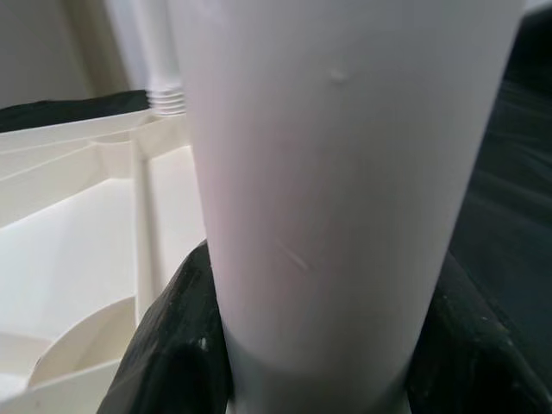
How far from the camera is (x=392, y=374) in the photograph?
0.198 ft

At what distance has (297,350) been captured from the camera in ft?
0.184

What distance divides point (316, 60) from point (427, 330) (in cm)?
4.8

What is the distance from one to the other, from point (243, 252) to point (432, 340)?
0.118ft

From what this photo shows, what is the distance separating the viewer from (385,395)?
0.202 feet

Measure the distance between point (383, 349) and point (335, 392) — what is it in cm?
1.1

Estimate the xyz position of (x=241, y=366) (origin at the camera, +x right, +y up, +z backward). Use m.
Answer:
(-0.006, -0.029, -0.062)

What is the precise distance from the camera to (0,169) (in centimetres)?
28.0

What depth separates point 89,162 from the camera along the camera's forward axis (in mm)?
307

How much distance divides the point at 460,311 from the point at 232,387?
0.142ft

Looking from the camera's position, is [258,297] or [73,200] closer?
[258,297]

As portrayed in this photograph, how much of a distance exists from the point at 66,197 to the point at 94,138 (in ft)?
0.206

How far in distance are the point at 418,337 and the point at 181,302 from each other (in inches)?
1.67

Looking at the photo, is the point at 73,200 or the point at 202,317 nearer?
the point at 202,317

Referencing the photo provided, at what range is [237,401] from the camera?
0.218ft

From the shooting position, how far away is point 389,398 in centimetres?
6.2

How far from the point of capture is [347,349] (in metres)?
0.056

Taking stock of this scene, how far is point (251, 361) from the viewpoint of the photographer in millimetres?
60

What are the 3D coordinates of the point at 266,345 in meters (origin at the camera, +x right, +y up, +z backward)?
(-0.002, -0.024, -0.057)

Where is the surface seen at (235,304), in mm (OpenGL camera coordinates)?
(-7, -17, -58)

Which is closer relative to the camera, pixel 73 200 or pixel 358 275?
pixel 358 275
